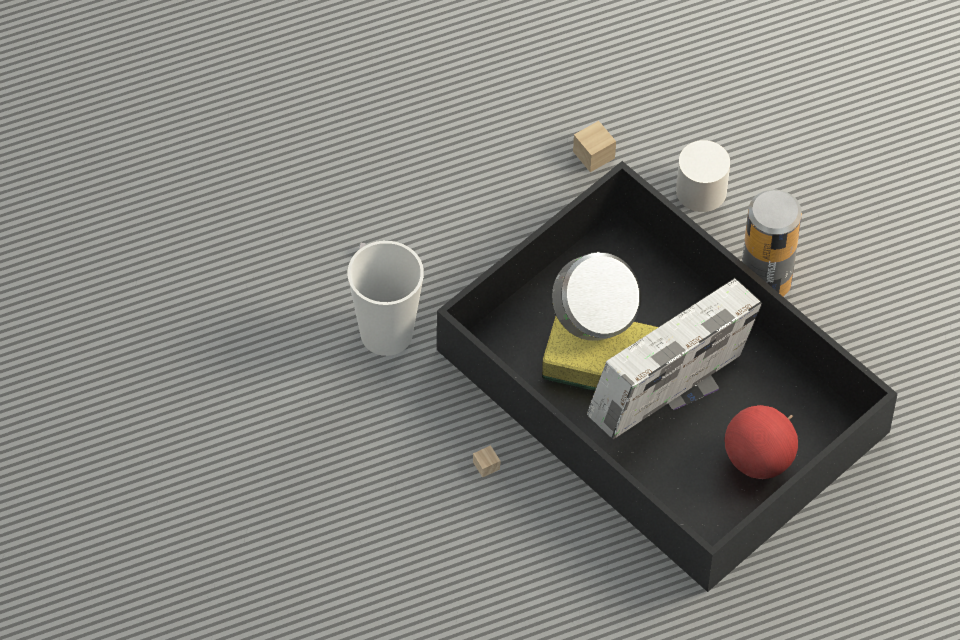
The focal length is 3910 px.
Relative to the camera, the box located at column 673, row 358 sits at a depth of 3.79 m.
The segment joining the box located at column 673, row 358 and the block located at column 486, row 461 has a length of 0.22 m.
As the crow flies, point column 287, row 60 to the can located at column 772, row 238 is 0.59 m.
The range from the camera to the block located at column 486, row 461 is 3.85 m.
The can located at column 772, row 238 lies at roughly 3.86 m from the camera.
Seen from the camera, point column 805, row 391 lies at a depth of 3.91 m.
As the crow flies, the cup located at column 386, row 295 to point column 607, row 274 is 0.23 m.
